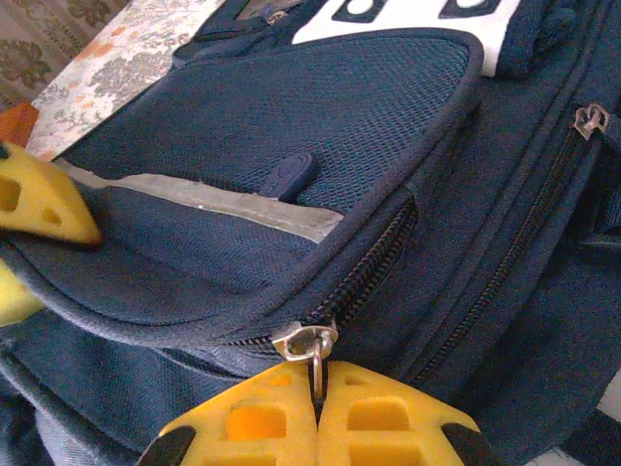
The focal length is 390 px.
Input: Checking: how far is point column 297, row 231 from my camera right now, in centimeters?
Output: roughly 9.9 centimeters
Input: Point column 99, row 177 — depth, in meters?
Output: roughly 0.175 meters
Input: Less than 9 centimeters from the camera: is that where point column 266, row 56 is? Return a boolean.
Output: false
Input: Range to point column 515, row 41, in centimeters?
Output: roughly 14.8 centimeters
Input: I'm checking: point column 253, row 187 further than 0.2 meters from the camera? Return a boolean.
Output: false
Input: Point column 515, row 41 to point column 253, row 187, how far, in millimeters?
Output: roughly 116 millimeters
